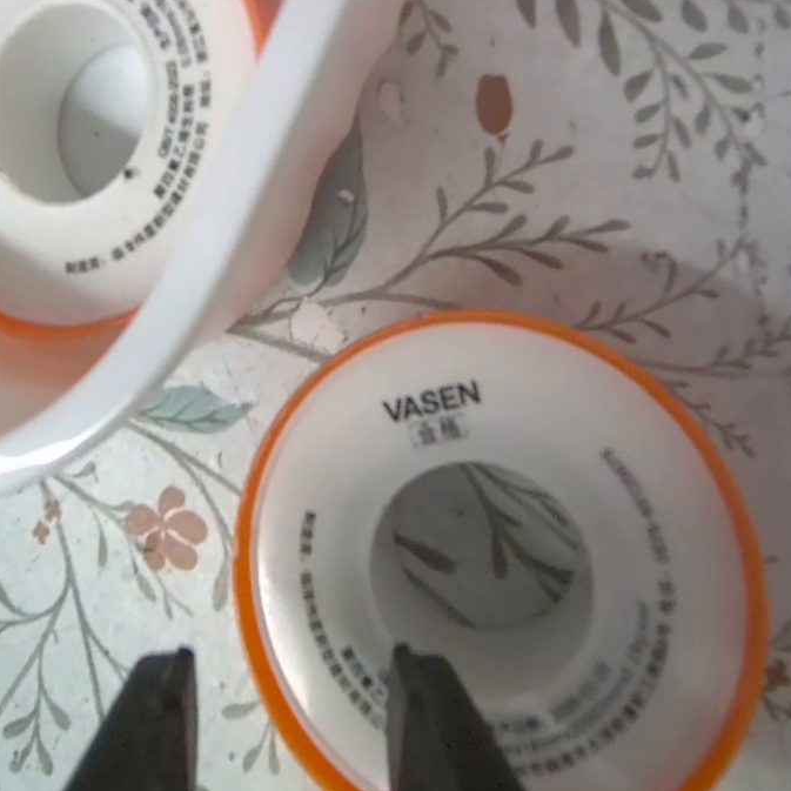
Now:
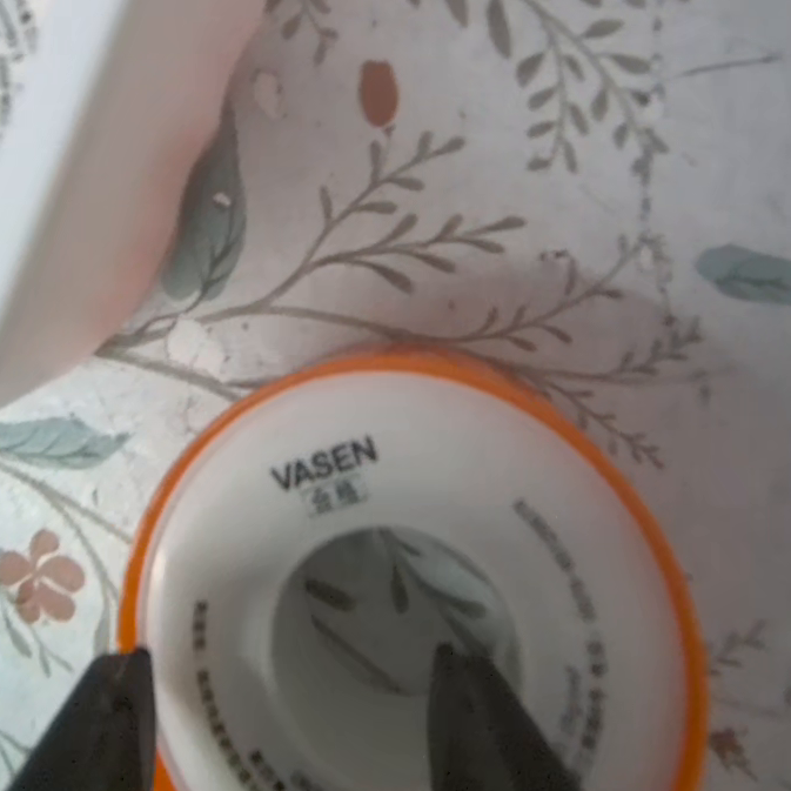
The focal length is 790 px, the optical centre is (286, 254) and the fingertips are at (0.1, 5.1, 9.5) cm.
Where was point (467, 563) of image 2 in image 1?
[562, 532]
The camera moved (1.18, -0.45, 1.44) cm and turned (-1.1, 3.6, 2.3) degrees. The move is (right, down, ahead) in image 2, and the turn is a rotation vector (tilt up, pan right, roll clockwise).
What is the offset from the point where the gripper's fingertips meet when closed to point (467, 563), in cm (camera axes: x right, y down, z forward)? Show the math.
Match in image 1: (562, 532)
Lens distortion: small
Corrected for the turn = (562, 532) rotated by (1.1, -3.6, -2.3) degrees = (516, 500)
Parallax in y = 500 − 563 = -63 px
Pixels from centre = 500 − 254 = 246 px
Depth = (focal length × move down − pixels from centre × move ahead) / parallax = (790 × (-0.45) − 246 × 1.44) / (-63) = (-355.5 − 354.24) / (-63) = -709.74 / (-63) = 11.3 cm
Right of the camera ≈ 2.6 cm
Down from the camera ≈ 4.1 cm
Offset = (right, down, depth) − fingertips = (2.6, 4.1, 11.3) − (0.1, 5.1, 9.5) = (2.5, -1.0, 1.8) cm
Between the fingers? no
